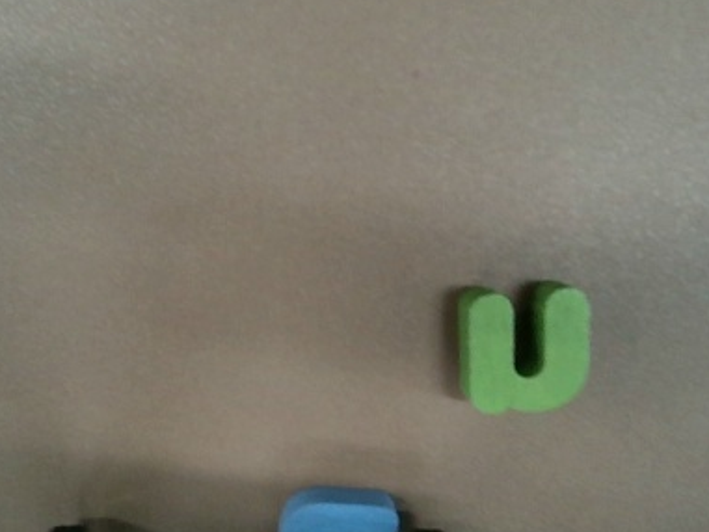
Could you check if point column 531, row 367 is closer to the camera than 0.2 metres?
yes

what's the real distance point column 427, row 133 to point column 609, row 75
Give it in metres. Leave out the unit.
0.035

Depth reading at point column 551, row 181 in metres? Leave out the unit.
0.143

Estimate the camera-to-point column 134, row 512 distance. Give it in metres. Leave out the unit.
0.146

